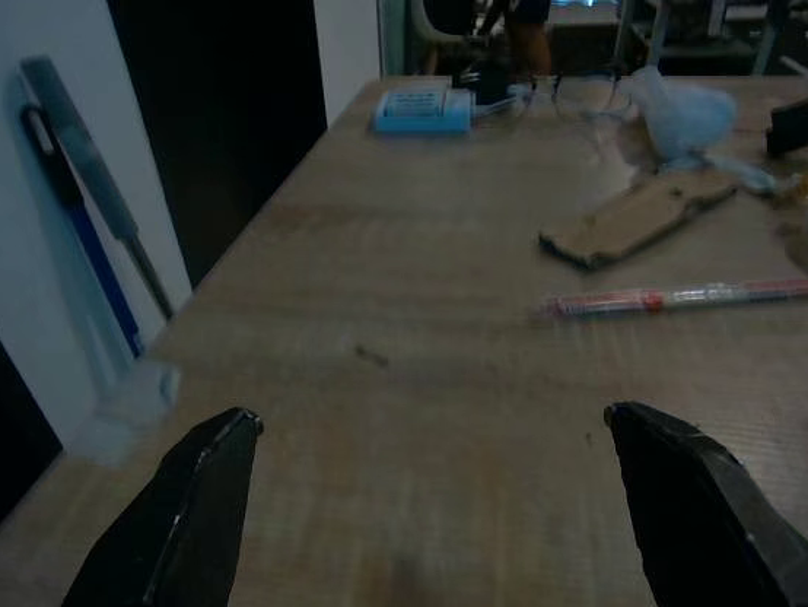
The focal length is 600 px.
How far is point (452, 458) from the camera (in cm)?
21.8
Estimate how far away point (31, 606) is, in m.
0.182
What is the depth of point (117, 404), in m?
0.259
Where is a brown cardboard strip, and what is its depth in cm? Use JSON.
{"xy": [636, 221], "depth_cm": 34.8}
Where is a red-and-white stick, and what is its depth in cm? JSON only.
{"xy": [694, 296], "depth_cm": 28.5}
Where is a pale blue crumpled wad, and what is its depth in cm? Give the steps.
Pixel: (689, 114)
Endpoints: (660, 158), (689, 83)
Span in pixels = √((689 - 660)² + (158 - 83)²) = 80 px
Physical span ≈ 5.8 cm
Distance = focal length × physical span / span in pixels = 600 × 5.8 / 80 = 43.5 cm
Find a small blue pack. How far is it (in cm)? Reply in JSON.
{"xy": [417, 105], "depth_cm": 52.1}
